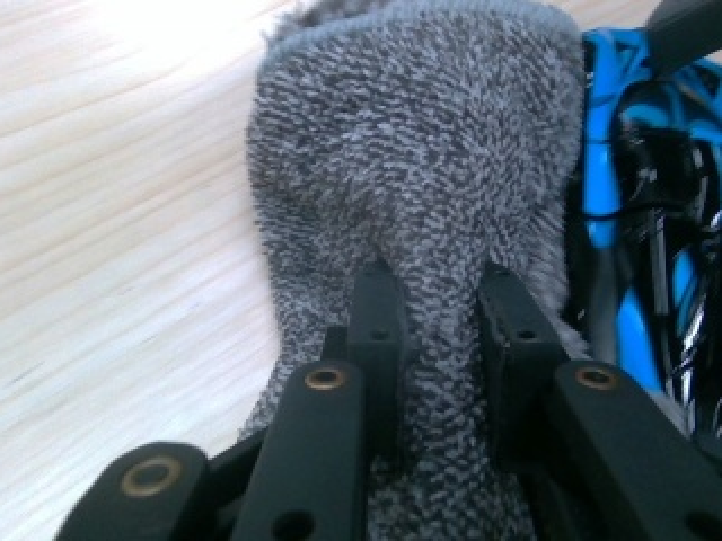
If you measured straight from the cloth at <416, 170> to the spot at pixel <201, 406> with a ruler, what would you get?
approximately 3.0 in

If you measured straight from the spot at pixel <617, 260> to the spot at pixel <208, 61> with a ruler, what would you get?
approximately 5.2 in

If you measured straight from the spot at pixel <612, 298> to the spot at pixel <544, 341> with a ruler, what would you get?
approximately 2.2 in

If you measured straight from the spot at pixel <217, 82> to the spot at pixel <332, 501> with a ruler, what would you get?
approximately 5.4 in

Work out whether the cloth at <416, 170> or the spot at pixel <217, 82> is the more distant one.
the spot at pixel <217, 82>

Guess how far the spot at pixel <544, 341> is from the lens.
approximately 2.7 in

